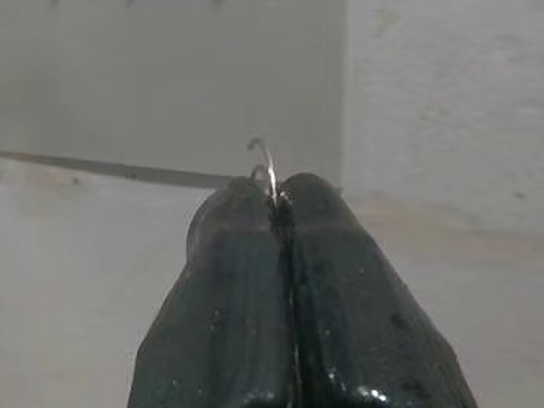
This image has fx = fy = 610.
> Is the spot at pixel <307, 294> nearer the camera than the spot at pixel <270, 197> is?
yep
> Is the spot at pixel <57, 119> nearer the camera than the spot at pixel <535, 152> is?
nope
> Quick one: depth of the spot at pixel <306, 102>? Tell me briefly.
About 35.5 centimetres.
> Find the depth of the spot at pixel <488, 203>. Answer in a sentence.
It's about 33.9 centimetres away.
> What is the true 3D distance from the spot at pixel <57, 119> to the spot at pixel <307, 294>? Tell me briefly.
40.1 centimetres or so.
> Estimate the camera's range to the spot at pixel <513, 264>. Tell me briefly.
Roughly 34.6 centimetres from the viewpoint.
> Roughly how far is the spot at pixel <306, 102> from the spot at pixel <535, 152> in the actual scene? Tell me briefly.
About 12.6 centimetres apart.
